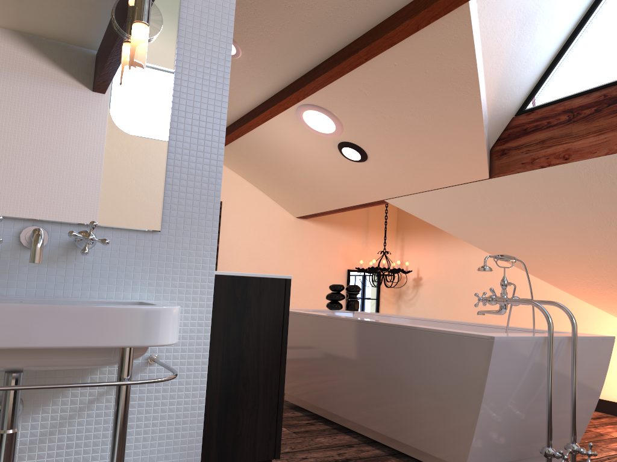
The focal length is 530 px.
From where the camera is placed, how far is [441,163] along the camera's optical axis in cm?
347

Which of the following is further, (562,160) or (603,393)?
(603,393)

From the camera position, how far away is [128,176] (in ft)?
4.63

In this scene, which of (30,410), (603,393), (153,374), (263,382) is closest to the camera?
(30,410)

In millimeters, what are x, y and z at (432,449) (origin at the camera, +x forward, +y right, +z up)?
(2402, 557, -889)

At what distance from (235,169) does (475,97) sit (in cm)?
290

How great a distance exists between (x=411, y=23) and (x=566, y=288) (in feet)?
6.48

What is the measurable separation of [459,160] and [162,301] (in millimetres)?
2427

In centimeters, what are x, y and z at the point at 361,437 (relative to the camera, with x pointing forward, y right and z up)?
(299, 30, -104)

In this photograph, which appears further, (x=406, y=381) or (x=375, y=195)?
(x=375, y=195)

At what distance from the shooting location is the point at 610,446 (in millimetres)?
3029

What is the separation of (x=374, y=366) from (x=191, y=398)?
1.44m

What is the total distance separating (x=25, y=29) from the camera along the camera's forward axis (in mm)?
1324

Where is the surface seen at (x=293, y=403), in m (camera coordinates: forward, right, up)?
(3.65, -0.10, -1.03)

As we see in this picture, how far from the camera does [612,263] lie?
9.96 feet

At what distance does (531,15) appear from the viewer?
2.75 meters

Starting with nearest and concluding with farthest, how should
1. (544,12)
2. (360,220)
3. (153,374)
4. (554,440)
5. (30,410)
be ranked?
(30,410) → (153,374) → (554,440) → (544,12) → (360,220)

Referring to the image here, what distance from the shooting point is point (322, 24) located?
283 cm

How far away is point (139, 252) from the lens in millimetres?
1430

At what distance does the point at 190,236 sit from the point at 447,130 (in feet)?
6.99

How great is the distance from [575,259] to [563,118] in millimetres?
852

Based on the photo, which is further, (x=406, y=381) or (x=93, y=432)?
(x=406, y=381)

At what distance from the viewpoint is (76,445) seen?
53.1 inches
